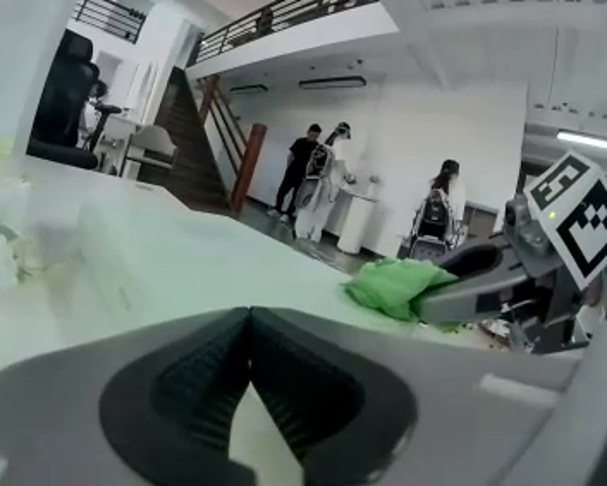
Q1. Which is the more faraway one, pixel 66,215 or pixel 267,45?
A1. pixel 267,45

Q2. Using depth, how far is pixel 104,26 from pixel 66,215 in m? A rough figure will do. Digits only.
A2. 6.1

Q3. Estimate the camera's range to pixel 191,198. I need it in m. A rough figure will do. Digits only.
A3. 3.1

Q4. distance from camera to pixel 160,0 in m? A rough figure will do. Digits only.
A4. 3.4

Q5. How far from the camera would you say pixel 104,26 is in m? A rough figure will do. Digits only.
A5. 3.0

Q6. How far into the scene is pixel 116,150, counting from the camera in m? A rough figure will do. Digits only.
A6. 2.1

